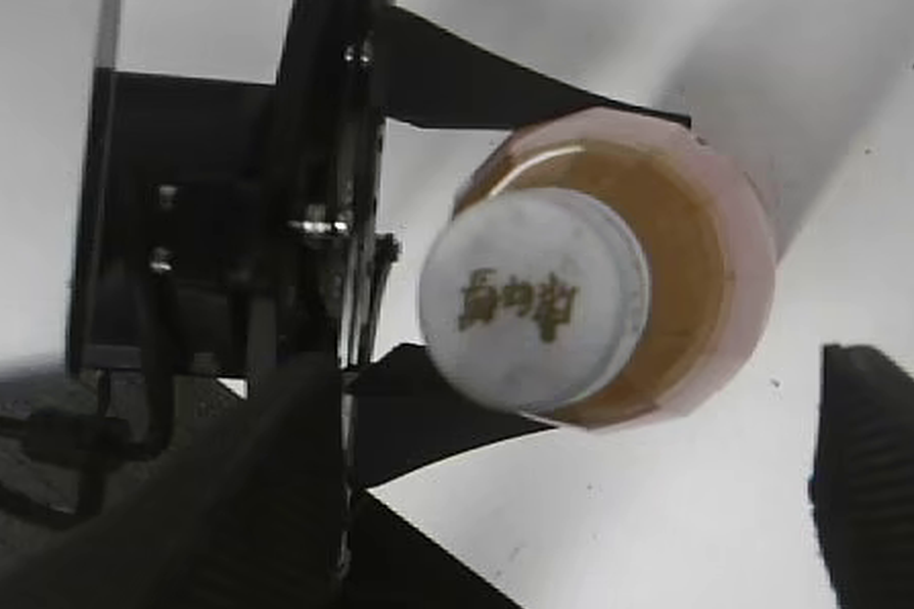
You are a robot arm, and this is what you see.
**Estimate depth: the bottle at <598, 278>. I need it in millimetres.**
about 134 millimetres

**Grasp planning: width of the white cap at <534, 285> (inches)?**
about 1.3 inches

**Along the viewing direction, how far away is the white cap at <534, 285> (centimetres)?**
about 13.3 centimetres

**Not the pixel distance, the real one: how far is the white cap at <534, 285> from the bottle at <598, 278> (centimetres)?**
about 0.9 centimetres

